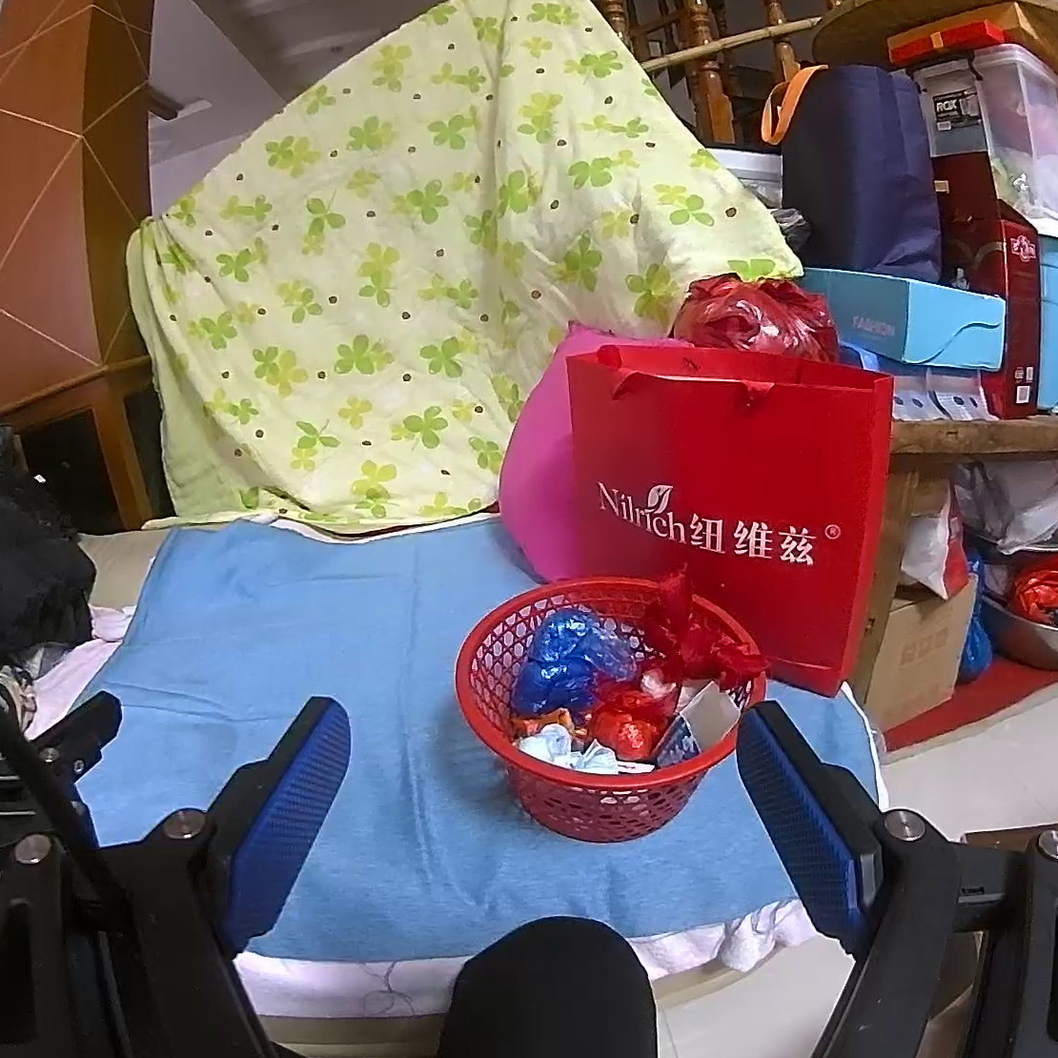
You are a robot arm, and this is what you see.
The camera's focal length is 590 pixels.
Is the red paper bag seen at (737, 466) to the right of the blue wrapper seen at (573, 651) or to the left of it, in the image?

Right

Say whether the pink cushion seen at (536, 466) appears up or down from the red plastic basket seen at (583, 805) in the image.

Up

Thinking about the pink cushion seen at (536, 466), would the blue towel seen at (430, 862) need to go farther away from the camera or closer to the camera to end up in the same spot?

Farther

